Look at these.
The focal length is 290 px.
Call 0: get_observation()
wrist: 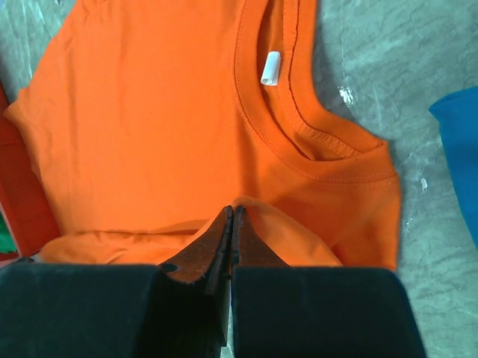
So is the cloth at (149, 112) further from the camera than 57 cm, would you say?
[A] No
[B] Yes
A
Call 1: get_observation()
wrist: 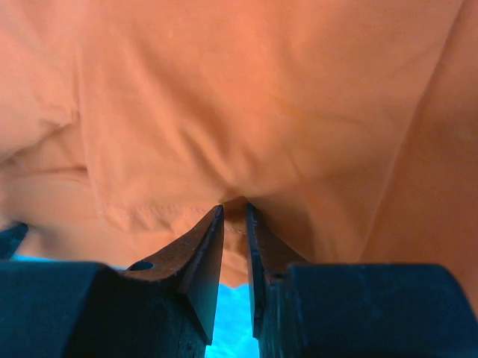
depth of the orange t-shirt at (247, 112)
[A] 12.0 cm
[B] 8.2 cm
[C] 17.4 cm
A
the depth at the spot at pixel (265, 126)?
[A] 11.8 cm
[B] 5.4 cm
A
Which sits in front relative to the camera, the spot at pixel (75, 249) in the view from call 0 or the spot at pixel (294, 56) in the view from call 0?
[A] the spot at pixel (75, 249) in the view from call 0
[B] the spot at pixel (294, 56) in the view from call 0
B
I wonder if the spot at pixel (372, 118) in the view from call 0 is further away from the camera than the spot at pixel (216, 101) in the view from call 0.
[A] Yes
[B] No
B
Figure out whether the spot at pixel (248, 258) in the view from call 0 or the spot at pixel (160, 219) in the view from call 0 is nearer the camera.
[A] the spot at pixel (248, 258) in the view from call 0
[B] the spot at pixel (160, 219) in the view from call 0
A
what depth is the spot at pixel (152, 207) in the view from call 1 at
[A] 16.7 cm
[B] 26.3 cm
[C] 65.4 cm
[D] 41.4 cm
A
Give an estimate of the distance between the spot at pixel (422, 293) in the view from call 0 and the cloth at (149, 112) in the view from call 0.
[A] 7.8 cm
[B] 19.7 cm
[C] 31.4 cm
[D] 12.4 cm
C
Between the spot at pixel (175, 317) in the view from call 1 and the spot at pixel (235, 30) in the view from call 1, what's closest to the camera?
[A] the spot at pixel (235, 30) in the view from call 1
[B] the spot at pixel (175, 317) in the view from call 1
B
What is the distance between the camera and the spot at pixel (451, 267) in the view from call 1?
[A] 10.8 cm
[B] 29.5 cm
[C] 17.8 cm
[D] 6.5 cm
A
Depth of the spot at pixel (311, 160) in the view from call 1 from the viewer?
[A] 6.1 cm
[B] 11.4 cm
B
